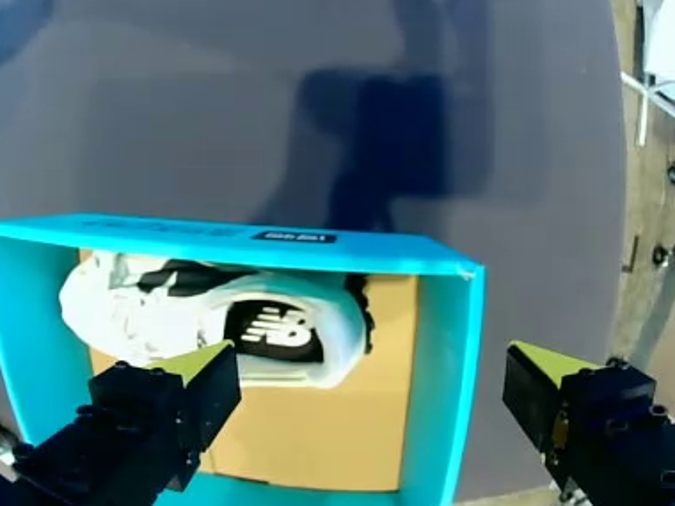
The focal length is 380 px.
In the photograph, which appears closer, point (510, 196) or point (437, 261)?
point (437, 261)

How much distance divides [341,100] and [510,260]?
0.720ft

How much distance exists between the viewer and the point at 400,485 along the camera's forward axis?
36.1 cm

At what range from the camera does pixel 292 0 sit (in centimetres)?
30.3

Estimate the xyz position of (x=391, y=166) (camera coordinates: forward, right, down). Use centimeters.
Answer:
(32.5, 4.8, -7.7)

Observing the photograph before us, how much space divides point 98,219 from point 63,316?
103 mm

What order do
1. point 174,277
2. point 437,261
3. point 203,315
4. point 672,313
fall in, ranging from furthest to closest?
point 672,313, point 174,277, point 203,315, point 437,261

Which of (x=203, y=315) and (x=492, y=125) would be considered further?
(x=492, y=125)

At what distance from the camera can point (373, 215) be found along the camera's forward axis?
13.05 inches

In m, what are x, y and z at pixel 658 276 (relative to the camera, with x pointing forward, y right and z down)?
(1.094, 1.259, 0.142)

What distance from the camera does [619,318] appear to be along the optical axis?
3.703 feet

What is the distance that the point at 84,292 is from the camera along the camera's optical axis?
27.6 cm

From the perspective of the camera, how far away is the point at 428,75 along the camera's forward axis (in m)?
0.311

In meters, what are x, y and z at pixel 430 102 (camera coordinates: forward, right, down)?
(0.315, 0.084, -0.137)

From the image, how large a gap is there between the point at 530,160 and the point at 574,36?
0.163 metres

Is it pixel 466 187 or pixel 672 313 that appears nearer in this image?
pixel 466 187

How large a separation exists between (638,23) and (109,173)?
70.09 inches

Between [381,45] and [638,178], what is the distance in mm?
1294

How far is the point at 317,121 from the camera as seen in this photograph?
1.051 feet

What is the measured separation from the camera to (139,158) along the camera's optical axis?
1.079 ft

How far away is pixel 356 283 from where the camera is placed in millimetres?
334

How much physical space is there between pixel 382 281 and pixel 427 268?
14.2cm

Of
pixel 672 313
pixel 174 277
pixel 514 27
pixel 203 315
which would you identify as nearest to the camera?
pixel 203 315
